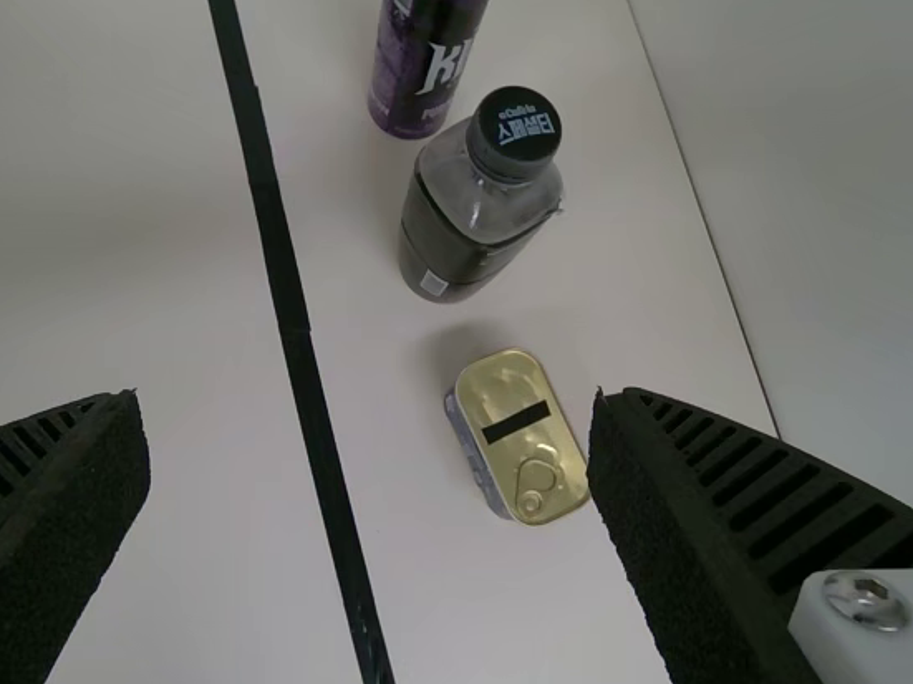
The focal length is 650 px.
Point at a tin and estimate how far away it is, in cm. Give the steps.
Location: (522, 443)
Edge pixels: (479, 359), (554, 520)
Size in the image = sqrt((554 - 479)^2 + (520 - 359)^2) = 178 px
Physical size: about 10.1 cm
Depth = focal length * physical size / size in the image = 650 * 10.1 / 178 = 36.9 cm
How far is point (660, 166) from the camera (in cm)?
48.8
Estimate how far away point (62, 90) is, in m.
0.425
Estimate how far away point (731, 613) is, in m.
0.064
